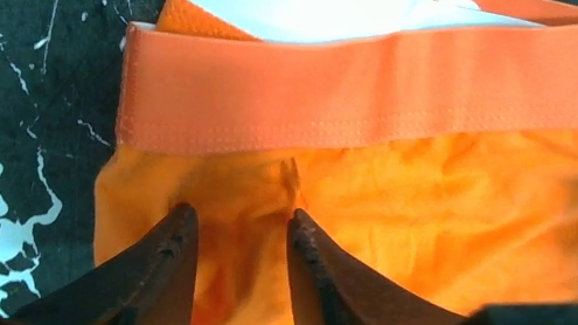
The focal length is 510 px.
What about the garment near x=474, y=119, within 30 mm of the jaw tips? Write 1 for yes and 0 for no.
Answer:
0
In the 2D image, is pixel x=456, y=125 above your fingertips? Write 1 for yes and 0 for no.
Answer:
1
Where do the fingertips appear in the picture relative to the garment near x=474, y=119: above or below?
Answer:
below
